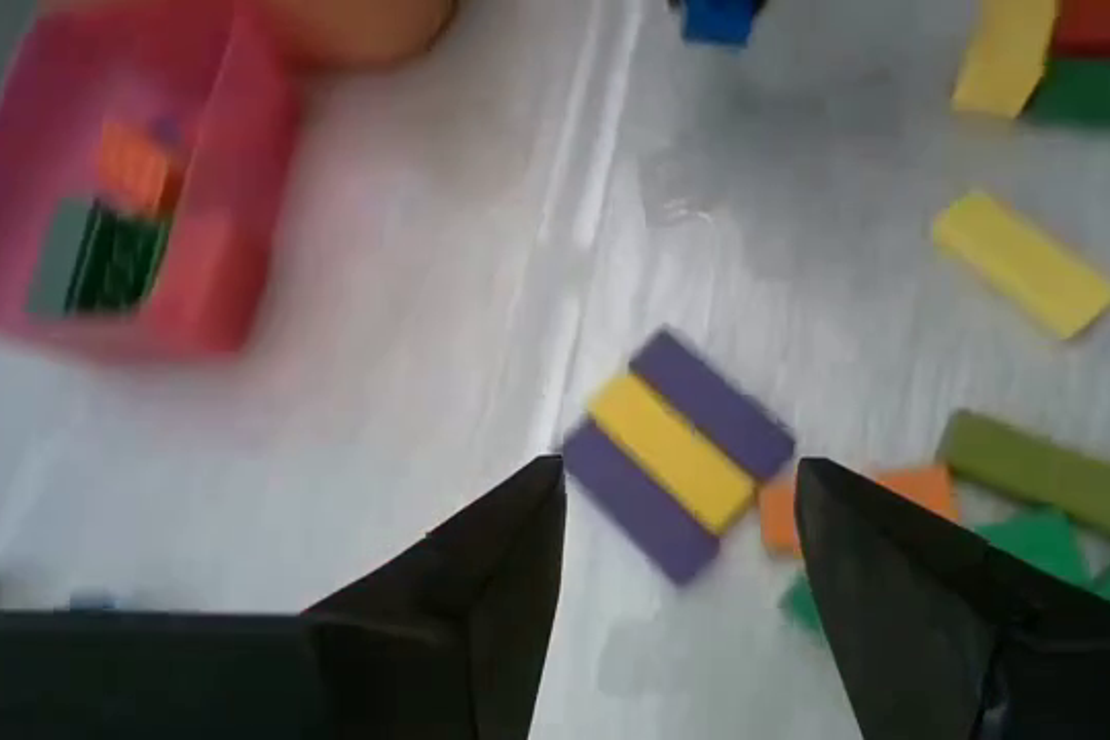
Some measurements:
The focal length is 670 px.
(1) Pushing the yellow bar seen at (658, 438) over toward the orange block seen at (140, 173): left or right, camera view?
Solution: left
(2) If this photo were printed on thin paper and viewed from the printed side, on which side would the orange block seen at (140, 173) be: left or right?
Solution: left
